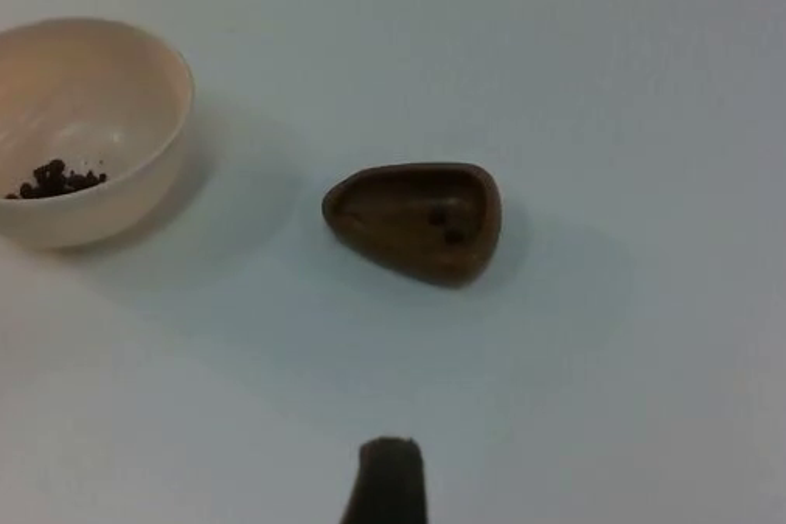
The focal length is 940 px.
true width of the cup at pixel (382, 209): 90 mm
the bowl at pixel (58, 97) camera distance: 554 mm
3D dist the bowl at pixel (58, 97) to the cup at pixel (382, 209): 202 mm
